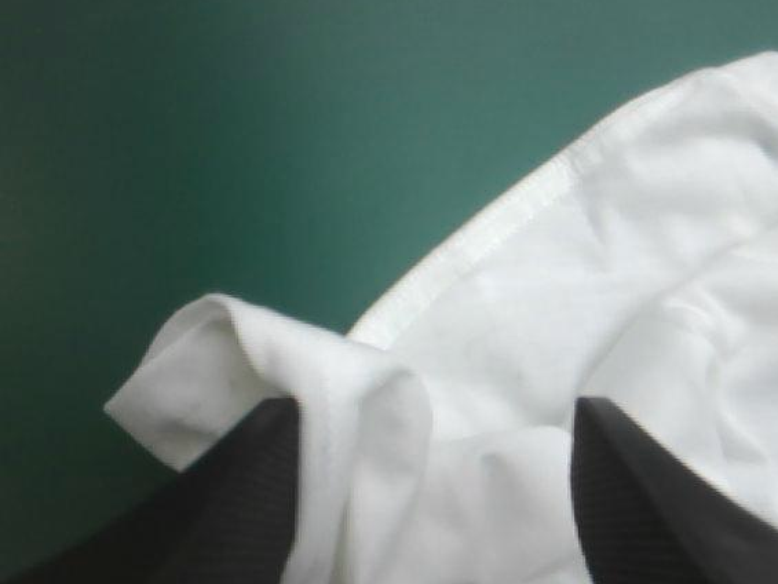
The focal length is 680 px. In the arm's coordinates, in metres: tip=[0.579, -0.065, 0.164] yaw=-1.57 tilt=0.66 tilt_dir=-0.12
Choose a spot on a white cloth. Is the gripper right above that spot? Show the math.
White cloth: pixel (680, 269)
Going straight down, the gripper lands at: (415, 455)
Offset right in the picture: about 0.087 m
Offset up in the picture: about 0.056 m
Picture right, in the arm's axes = (cos(yaw), sin(yaw)) = (cos(-1.57), sin(-1.57)) = (0.001, -1.000)
Picture up, in the arm's axes = (-sin(yaw), cos(yaw)) = (1.000, 0.001)
Move = offset right * picture right + offset up * picture up = 0.087 * (0.001, -1.000) + 0.056 * (1.000, 0.001) = (0.056, -0.087) m
Target = tip + move = (0.579, -0.065) + (0.056, -0.087) = (0.635, -0.152) m
Length of the move = sqrt(0.056^2 + (-0.087)^2) = 0.103 m
Lined up (within 0.02 m)? 0.103 >= 0.02, so no
